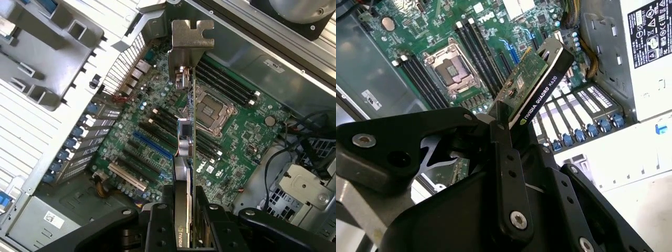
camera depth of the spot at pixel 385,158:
6.7cm
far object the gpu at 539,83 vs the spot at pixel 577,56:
The spot at pixel 577,56
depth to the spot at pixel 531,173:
10.5cm
